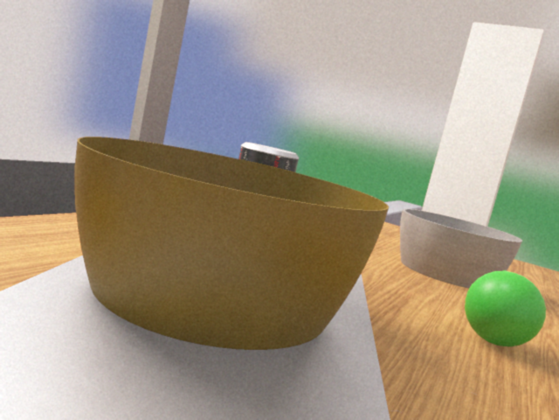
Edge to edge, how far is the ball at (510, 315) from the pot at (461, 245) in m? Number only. 0.149
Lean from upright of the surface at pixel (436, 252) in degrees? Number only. 14
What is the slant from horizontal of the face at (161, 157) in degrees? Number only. 86
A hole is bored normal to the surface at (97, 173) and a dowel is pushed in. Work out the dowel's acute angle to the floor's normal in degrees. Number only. 87
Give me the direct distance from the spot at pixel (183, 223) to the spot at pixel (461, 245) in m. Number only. 0.444
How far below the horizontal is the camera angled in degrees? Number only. 9
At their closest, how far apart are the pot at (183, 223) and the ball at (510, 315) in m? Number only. 0.113
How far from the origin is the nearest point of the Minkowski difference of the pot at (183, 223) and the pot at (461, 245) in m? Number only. 0.217
